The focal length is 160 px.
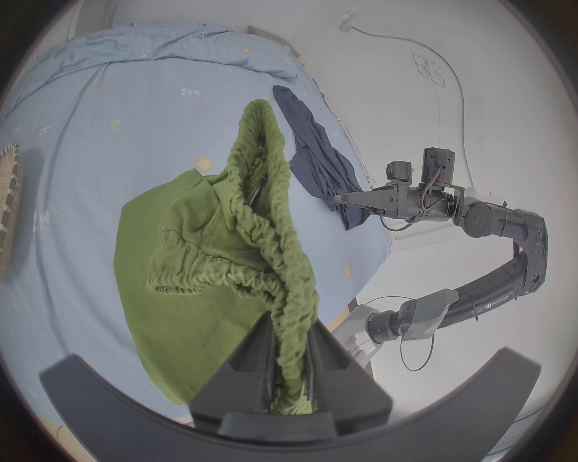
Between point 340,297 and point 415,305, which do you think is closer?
point 415,305

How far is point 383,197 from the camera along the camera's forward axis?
0.598ft

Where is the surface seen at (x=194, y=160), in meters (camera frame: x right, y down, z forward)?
(-0.183, -0.137, 0.258)

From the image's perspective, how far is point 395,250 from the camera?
0.700 m

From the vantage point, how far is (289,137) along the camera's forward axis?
442mm

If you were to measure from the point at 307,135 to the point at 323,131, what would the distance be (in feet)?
0.314

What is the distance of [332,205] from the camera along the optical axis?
1.428 feet

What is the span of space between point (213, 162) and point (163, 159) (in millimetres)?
99

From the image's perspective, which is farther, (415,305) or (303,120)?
(303,120)

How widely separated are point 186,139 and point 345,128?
2.624 ft

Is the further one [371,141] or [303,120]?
[371,141]

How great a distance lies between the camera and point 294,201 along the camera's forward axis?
37.8 cm

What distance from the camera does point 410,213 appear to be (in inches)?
7.83

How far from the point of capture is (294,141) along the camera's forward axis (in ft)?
1.476

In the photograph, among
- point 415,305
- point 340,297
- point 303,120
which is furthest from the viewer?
point 303,120

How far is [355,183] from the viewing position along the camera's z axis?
52.8 cm

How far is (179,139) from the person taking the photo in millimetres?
246

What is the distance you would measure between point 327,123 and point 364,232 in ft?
1.747

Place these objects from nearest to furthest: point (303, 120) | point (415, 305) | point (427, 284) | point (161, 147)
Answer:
point (161, 147), point (415, 305), point (303, 120), point (427, 284)

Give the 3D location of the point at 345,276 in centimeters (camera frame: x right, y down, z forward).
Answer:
(16.5, 13.1, 42.7)

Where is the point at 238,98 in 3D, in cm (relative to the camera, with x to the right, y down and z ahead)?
(-14.8, -39.4, 36.2)

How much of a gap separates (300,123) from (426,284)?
92.3 centimetres

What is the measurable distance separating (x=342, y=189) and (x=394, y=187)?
29.8 cm
